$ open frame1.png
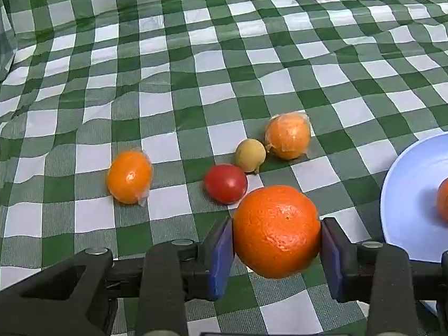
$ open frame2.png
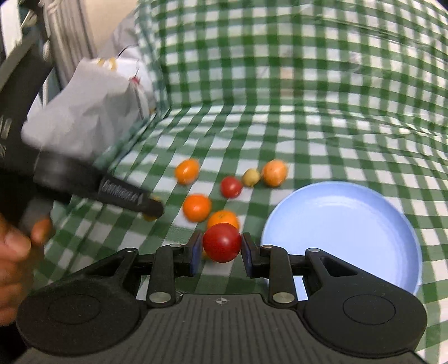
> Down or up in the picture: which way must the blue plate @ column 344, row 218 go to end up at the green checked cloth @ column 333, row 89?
up
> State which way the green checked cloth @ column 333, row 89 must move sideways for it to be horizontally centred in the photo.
left
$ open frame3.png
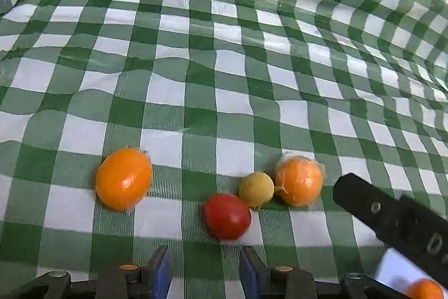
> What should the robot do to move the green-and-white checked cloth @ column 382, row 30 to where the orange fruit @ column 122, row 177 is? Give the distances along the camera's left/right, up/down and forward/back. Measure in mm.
339 to the left, 238 down, 246 back
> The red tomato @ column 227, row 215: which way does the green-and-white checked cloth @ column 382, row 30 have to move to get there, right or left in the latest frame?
left
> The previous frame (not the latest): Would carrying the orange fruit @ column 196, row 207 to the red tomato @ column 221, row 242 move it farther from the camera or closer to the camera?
closer
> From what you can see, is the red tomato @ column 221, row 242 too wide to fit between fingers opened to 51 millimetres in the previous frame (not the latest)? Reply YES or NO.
NO.
